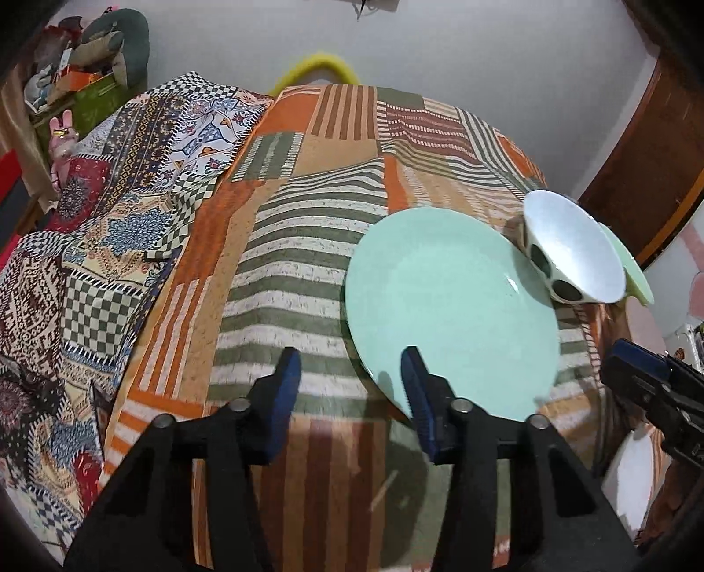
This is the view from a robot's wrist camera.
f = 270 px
The camera's distance to pixel <387, 345> comes out to 6.3 inches.
The 3D distance between pixel <404, 69> and pixel <387, 345> comes to 54.3 inches.
The photo places pixel <467, 123> at a depth of 20.1 inches.
The distance between the lens and pixel <414, 293> is 7.5 inches.
From where the picture was taken, pixel <404, 69> is about 38.9 inches away.
The camera's distance to pixel <489, 474> comes out to 1.9 inches.
